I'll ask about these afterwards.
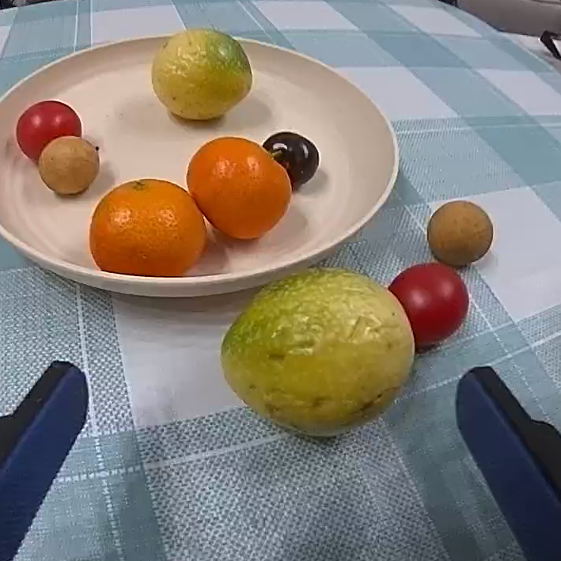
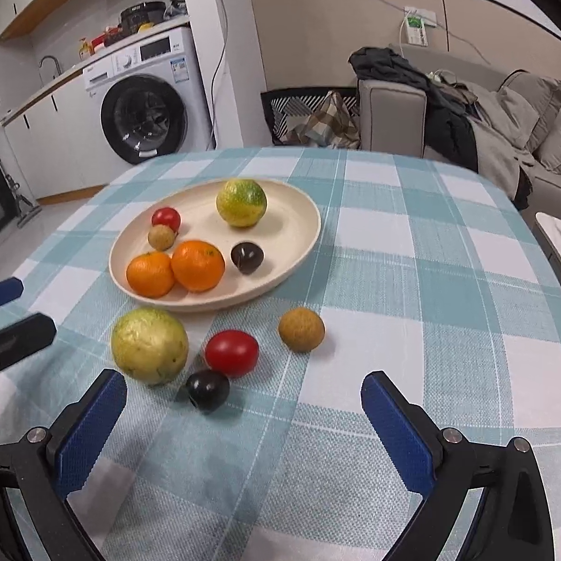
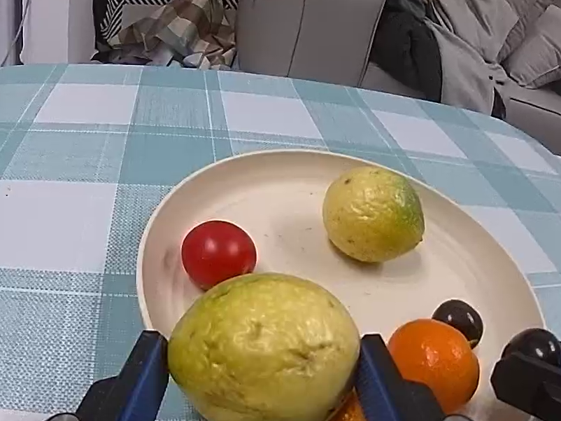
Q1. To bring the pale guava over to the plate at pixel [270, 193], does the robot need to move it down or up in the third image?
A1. up

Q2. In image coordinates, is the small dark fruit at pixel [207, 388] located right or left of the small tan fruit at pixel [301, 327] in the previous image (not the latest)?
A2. left

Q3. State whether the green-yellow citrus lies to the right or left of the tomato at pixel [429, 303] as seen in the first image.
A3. left

